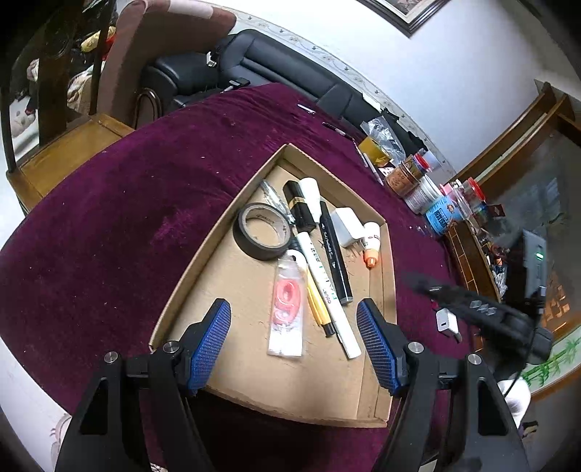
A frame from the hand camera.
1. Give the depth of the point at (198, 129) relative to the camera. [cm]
24.9cm, roughly.
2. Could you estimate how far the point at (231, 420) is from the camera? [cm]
The camera is 11.4cm from the point at (231, 420).
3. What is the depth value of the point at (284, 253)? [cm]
The point at (284, 253) sits about 22.1cm away.
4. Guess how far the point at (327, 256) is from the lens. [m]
Roughly 0.256m from the viewpoint.
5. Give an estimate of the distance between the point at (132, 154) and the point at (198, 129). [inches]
Just about 4.2in.
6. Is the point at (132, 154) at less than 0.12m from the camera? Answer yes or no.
no
